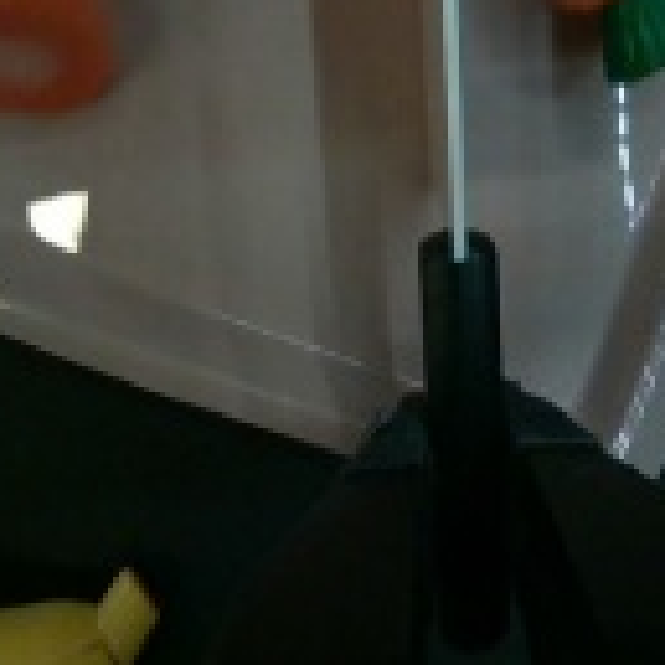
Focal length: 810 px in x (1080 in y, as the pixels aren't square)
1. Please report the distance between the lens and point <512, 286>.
approximately 17.5 cm
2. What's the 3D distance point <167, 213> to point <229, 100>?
approximately 2.2 cm
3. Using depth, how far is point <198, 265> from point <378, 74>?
approximately 4.9 cm
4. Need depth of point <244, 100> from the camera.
approximately 17.3 cm
